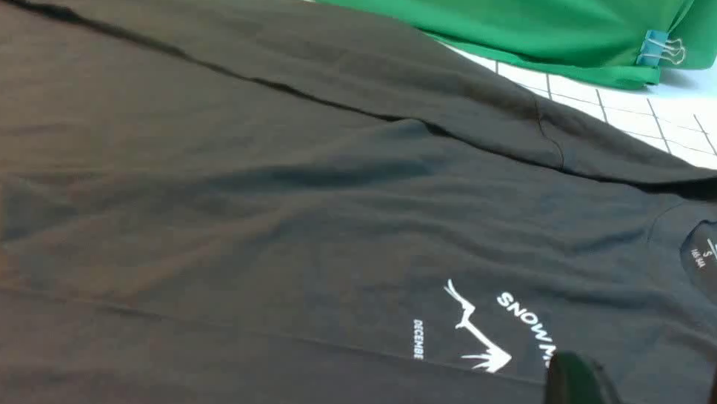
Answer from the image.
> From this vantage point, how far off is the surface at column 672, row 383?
Roughly 0.32 metres.
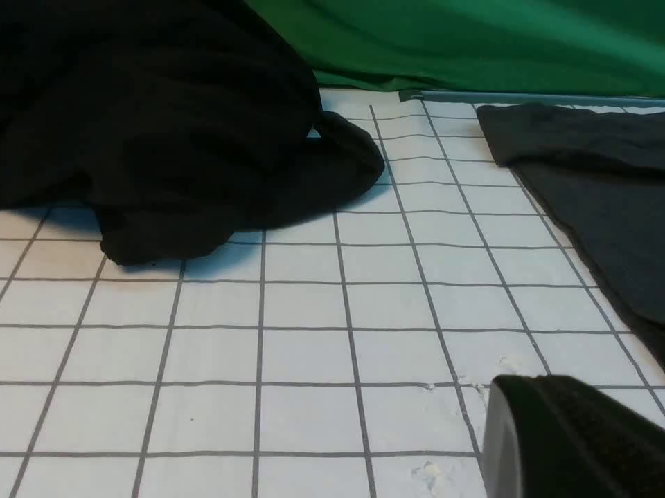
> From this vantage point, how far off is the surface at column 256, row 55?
Roughly 0.43 metres.
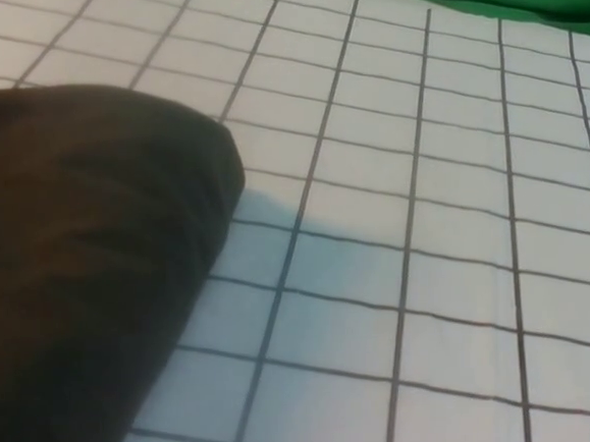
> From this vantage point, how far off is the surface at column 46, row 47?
Roughly 0.52 metres.
